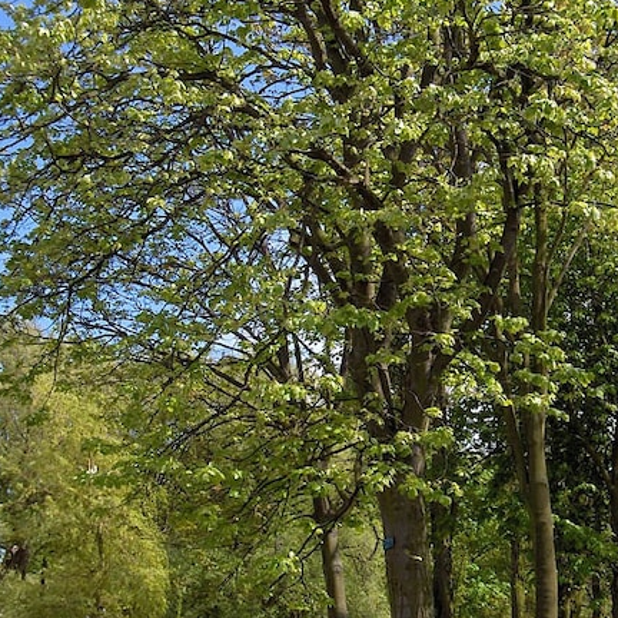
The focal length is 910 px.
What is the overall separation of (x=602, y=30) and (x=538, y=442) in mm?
5576

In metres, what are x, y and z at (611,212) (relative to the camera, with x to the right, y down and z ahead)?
(3.64, -1.16, 10.82)

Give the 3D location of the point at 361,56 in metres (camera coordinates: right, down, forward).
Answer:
(0.58, -2.78, 10.05)

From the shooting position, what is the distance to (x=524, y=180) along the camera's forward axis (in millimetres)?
9338

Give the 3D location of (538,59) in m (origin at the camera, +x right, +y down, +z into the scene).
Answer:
(2.18, -2.37, 8.57)

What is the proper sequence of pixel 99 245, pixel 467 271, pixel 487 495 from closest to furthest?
pixel 99 245 < pixel 467 271 < pixel 487 495

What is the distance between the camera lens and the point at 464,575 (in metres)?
18.3

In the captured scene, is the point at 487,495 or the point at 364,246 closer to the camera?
the point at 364,246

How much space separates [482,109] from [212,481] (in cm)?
479

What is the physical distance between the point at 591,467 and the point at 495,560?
8194mm

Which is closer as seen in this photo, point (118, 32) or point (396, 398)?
point (118, 32)

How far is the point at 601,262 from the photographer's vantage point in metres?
15.9

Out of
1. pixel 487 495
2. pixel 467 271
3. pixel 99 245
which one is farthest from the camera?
pixel 487 495

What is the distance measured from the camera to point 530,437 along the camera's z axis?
41.5 feet

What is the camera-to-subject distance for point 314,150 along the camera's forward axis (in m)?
9.58

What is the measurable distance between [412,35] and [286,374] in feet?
21.0

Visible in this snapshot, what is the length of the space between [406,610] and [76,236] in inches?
211

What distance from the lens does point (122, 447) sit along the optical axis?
12076 millimetres

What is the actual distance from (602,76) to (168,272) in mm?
6098

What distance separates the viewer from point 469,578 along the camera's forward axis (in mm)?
17534

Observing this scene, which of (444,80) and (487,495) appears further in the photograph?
(487,495)

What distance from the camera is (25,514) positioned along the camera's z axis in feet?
83.3

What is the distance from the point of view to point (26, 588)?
19.2m
